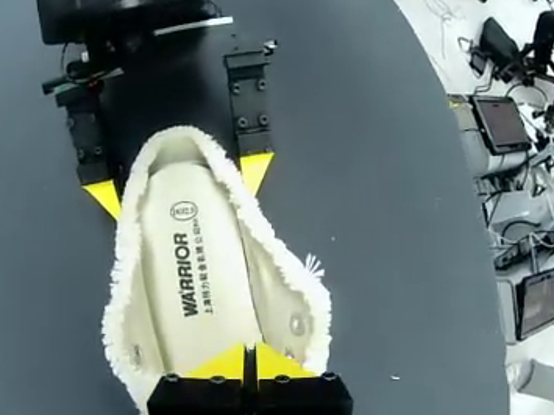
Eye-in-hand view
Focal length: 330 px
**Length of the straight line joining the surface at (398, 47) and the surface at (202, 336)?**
around 31.5 centimeters

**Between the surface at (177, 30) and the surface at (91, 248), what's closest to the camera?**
the surface at (91, 248)

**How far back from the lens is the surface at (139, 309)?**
around 13.6 centimeters

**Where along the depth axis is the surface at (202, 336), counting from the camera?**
around 18.4 centimeters

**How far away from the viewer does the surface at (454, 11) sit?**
around 149.7 centimeters

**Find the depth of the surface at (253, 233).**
around 15.4 centimeters

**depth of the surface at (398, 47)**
around 29.3 centimeters

